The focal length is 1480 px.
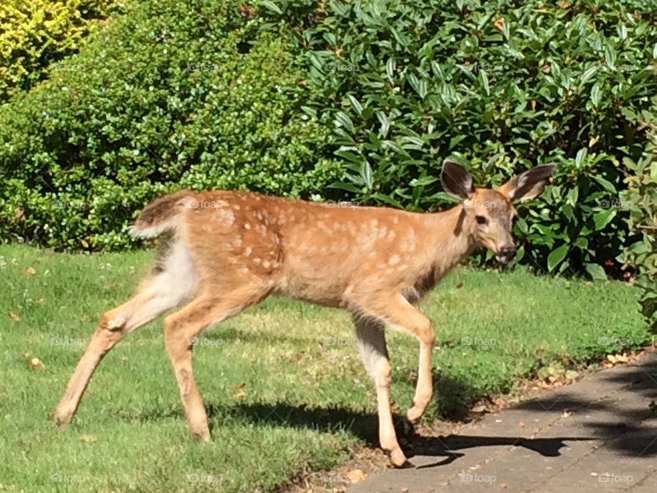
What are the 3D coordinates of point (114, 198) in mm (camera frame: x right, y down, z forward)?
(-1870, -416, 12906)

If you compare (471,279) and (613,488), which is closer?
(613,488)

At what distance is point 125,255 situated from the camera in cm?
1287

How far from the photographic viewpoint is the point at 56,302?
11.1 m

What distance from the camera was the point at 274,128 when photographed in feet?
42.9

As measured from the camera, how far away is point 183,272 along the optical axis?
8.57m

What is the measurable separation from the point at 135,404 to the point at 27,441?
0.92 m

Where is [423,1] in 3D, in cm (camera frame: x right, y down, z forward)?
(89, -228, 1373)

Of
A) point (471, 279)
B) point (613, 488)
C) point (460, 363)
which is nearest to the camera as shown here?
point (613, 488)

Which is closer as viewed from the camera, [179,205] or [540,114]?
[179,205]

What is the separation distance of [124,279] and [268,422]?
376 centimetres

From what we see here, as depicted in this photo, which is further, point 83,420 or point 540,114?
point 540,114

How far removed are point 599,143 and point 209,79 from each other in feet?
11.6

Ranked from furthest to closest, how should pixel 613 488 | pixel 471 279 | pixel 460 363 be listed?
pixel 471 279 > pixel 460 363 > pixel 613 488

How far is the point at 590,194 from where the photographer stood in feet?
41.9

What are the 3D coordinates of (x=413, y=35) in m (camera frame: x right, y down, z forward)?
(0.78, -1.93, 13.52)

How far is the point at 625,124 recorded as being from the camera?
12836 mm

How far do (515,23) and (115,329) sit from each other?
20.5 ft

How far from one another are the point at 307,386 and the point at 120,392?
3.85 ft

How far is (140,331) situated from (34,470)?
3345mm

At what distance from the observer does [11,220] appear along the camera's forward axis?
13367 mm

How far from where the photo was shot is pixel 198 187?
1272cm

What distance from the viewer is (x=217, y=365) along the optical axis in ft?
31.7
